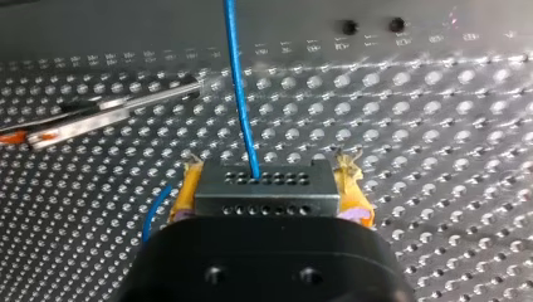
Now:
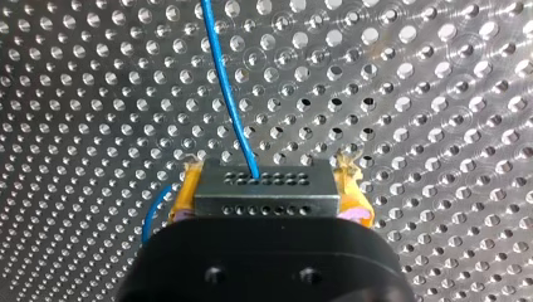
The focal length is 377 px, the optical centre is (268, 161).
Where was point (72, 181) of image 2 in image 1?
out of view
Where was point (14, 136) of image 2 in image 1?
[53, 280]
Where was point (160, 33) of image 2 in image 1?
hidden
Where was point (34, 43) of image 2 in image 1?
[76, 230]
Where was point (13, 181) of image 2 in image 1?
out of view
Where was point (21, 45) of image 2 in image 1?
[68, 229]
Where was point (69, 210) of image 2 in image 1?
out of view
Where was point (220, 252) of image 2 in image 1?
on the gripper
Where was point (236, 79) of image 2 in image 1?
hidden
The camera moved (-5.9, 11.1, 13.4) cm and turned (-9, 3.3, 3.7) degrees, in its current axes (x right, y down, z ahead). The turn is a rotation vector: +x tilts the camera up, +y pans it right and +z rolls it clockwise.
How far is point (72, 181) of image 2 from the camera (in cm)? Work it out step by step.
Match in image 1: out of view, so can't triangulate
Depth by eye ≈ 33.7 cm
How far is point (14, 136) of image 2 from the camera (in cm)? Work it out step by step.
Match in image 1: (53, 280)
Lens distortion: small
With the camera's turn undone = (53, 280) rotated by (9, -3.3, -3.7) degrees = (39, 234)
Shift in y = 234 − 136 = 98 px
Pixels from centre = 234 − 161 = 73 px
Depth = (focal length × move down − pixels from centre × move ahead) / shift = (377 × 11.1 − 73 × 13.4) / 98 = (4184.7 − 978.2) / 98 = 3206.5 / 98 = 32.7 cm
